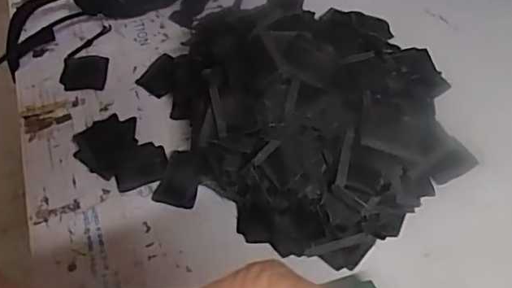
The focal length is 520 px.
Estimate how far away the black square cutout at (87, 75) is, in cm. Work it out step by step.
Edges: (61, 73), (107, 73)
Physical size ≈ 5.4 cm
Size in pixels = 107 − 61 = 46 px
Distance = focal length × physical size ÷ size in pixels = 520 × 5.4 ÷ 46 = 61.0 cm
